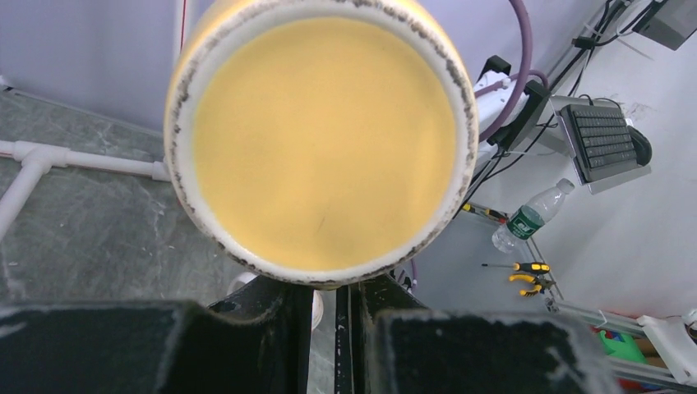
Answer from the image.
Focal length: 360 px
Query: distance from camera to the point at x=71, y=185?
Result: Approximately 22.5 in.
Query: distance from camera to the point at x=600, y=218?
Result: Approximately 52.0 in.
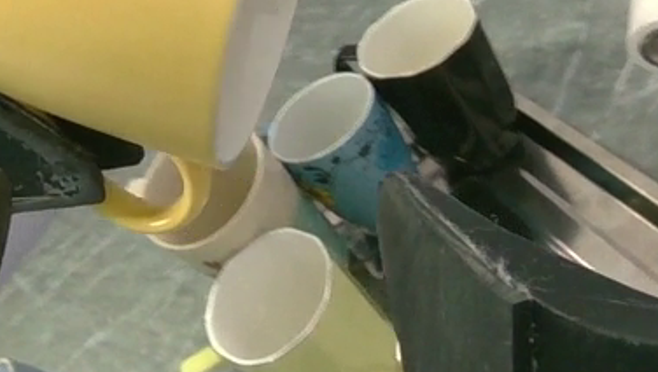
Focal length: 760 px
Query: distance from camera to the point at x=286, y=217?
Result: Approximately 18.6 in.
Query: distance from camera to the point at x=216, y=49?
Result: Approximately 5.6 in.
